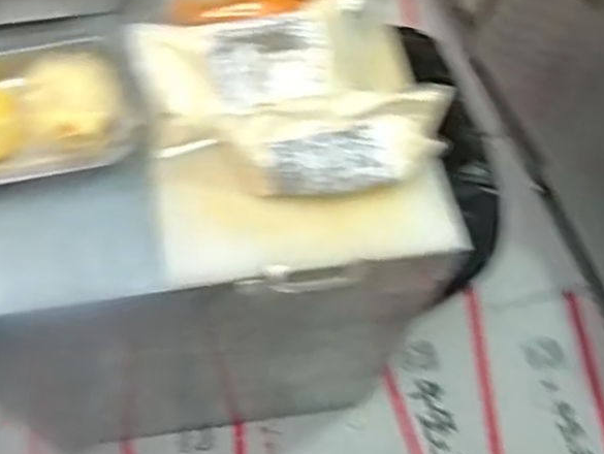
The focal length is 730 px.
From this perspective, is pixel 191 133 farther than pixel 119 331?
No

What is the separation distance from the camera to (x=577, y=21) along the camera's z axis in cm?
133.3

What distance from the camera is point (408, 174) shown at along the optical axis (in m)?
0.786

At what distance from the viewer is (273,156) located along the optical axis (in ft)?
2.443

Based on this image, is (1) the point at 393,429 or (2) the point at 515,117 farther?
(2) the point at 515,117

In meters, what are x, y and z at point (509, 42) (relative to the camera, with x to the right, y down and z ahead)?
(0.414, -0.379, 1.556)

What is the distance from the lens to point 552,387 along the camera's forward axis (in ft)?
4.911

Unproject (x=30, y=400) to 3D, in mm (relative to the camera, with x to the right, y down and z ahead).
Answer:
(-499, 320, 1322)

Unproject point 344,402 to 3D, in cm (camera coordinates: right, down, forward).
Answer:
(6.9, 31.5, 139.9)

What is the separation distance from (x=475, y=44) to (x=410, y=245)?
3.255ft

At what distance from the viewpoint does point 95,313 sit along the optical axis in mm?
1328

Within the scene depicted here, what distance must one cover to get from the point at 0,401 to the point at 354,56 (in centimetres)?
94.4

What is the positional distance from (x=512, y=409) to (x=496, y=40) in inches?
29.00

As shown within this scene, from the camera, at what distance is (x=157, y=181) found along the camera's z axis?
76.9 cm

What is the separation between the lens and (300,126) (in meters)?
0.757

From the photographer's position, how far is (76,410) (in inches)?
51.99

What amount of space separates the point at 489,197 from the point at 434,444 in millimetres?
585

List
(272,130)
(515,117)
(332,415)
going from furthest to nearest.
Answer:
(515,117), (332,415), (272,130)

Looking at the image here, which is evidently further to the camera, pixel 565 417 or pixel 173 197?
pixel 565 417

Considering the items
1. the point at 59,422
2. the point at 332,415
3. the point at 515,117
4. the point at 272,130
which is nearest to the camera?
the point at 272,130

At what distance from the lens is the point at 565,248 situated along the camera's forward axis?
160.5cm

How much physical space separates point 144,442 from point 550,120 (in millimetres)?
985

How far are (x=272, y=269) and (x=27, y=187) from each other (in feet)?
0.920
